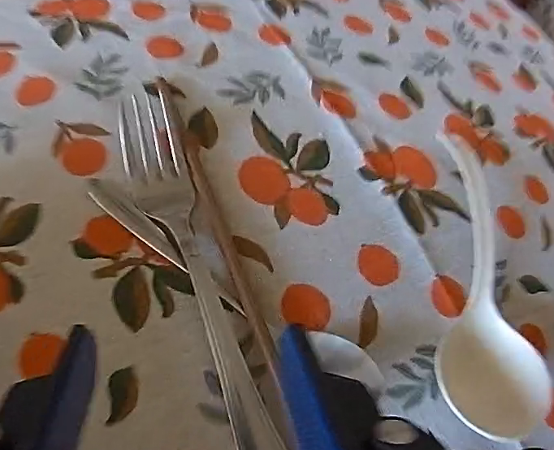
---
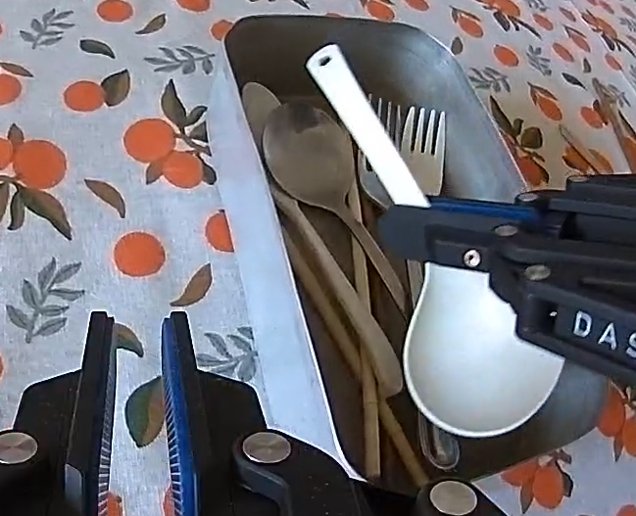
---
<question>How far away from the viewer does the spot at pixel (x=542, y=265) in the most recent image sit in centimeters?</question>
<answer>15.4</answer>
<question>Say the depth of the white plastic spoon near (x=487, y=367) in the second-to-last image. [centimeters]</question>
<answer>19.8</answer>
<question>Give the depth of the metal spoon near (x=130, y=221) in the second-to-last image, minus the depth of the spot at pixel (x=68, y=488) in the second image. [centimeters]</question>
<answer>12.3</answer>
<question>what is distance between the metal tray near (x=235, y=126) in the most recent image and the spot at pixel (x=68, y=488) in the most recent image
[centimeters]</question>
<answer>17.9</answer>
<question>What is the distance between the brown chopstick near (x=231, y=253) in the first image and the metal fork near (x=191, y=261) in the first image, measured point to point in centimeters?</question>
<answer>1.7</answer>
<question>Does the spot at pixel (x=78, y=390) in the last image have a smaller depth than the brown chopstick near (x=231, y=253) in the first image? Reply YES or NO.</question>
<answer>YES</answer>
